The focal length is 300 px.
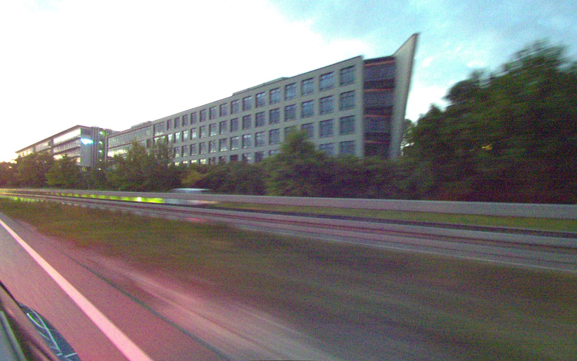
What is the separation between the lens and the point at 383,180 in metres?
29.1

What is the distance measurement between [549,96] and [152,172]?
48.9 m

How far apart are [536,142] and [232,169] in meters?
30.3

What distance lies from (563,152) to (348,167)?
53.3 ft

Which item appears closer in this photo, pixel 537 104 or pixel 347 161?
pixel 537 104

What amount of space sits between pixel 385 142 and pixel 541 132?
74.4 feet

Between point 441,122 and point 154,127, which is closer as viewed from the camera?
point 441,122

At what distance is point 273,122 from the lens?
167 ft

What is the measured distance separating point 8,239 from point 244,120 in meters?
48.0

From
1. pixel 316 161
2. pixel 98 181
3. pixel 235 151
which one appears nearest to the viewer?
pixel 316 161

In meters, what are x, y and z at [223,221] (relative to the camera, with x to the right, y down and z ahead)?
(-1.65, 1.11, 8.14)

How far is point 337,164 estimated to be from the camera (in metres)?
31.3

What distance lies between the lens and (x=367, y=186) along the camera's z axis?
99.4 ft

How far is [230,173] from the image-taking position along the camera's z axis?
127 feet

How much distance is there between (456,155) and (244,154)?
3626 cm

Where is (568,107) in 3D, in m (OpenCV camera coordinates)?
(16.35, -4.03, 17.24)

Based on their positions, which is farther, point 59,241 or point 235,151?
point 235,151

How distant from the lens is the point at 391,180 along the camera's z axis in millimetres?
29363

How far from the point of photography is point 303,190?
30120 mm

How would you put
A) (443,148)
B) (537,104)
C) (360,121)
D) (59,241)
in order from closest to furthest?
(59,241), (537,104), (443,148), (360,121)

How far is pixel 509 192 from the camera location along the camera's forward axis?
100 feet

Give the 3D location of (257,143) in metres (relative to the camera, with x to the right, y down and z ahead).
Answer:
(-4.85, -6.39, 54.11)

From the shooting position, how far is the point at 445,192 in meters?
23.9
